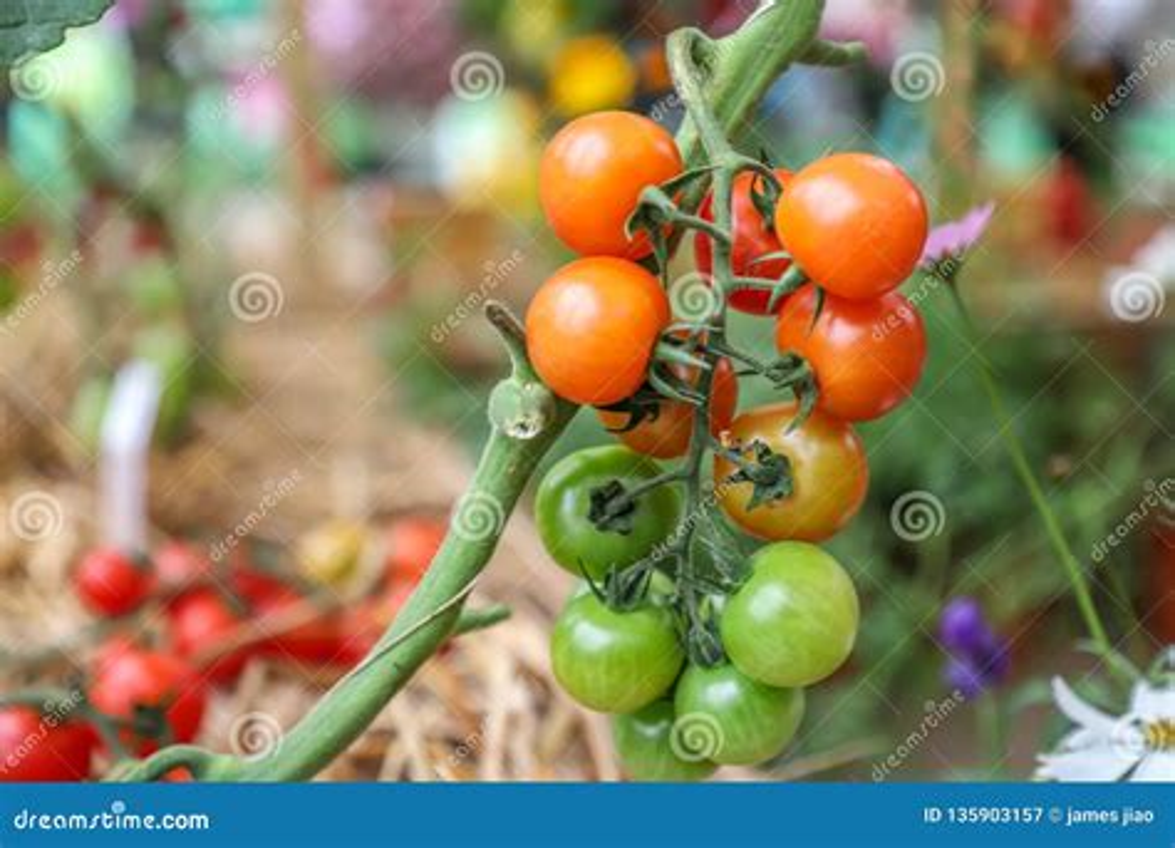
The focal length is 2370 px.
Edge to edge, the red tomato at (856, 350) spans 1.1 inches.
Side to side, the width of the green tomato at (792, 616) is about 1.1 inches.
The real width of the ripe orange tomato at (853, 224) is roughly 1.0 inches.
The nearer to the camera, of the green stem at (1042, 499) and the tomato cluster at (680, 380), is the tomato cluster.
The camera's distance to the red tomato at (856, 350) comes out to 17.2 inches.
